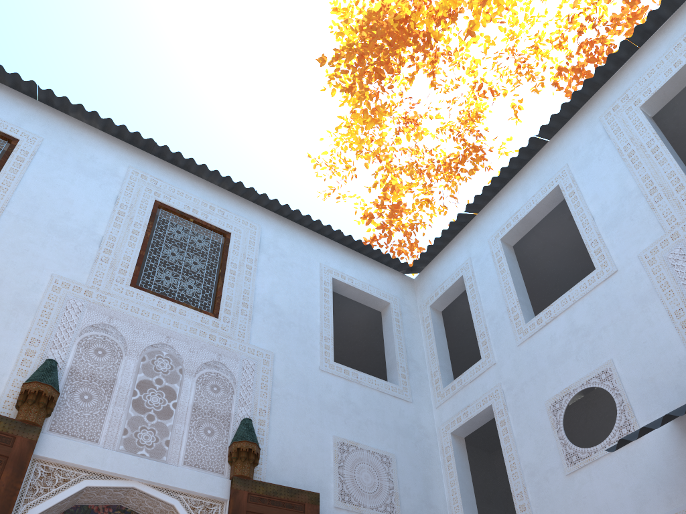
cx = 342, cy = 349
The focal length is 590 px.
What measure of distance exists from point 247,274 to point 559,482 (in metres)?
2.76

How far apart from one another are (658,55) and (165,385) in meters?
4.09

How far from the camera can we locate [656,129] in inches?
158

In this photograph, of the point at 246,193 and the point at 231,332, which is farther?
the point at 246,193

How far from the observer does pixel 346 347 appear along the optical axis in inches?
272

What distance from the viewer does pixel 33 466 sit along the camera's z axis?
301 cm

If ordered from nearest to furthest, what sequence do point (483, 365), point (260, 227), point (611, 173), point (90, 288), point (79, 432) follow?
point (79, 432), point (90, 288), point (611, 173), point (483, 365), point (260, 227)

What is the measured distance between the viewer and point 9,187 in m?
3.91

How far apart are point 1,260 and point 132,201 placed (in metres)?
1.16

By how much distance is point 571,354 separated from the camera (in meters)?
3.93

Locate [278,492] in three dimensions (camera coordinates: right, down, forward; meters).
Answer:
(-0.40, 0.88, 3.60)

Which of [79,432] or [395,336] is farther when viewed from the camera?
[395,336]

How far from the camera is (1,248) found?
143 inches

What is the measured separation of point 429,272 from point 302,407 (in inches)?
91.2

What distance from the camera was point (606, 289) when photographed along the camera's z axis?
3853mm

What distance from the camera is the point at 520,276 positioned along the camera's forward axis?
4.82 metres

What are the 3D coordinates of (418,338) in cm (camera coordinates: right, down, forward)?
(71, -10, 552)

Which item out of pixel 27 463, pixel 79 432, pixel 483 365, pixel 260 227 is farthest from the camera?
pixel 260 227

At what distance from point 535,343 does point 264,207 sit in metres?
2.77

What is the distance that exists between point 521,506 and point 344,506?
1.16 meters

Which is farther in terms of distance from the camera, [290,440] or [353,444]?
[353,444]

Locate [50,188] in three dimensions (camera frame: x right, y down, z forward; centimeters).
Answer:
(-205, -113, 411)

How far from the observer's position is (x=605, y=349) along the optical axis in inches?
146
